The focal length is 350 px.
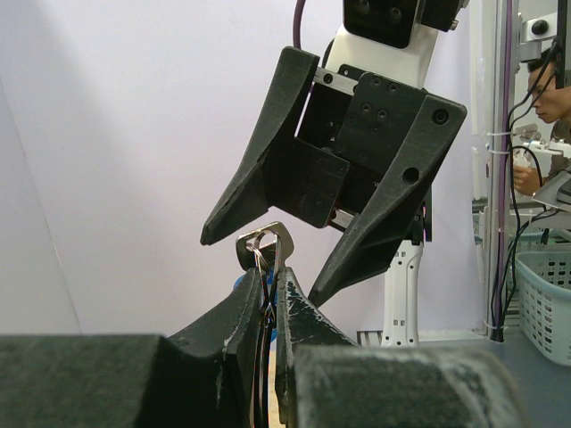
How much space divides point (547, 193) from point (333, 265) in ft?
1.78

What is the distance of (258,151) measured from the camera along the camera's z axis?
18.7cm

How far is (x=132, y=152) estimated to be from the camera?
78.1 cm

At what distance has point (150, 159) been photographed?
78.0 centimetres

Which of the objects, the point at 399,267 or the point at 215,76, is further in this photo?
the point at 215,76

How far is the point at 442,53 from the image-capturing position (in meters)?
0.70

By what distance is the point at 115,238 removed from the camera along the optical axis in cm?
84.1

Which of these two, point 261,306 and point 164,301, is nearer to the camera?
point 261,306

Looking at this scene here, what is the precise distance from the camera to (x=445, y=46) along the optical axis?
0.69 meters

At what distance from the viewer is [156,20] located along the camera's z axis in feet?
2.32

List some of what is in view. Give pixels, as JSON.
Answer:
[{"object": "ring wire", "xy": [267, 259]}]

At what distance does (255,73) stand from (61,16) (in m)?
0.43

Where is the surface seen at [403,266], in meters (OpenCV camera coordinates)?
(0.171, 0.074, 0.521)

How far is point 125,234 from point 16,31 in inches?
19.23

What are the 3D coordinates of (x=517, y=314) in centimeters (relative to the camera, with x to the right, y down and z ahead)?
(49.2, 21.0, 74.1)

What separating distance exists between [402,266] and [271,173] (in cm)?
37.9

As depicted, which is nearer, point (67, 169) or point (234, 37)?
point (234, 37)

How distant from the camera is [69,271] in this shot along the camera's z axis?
0.88 metres
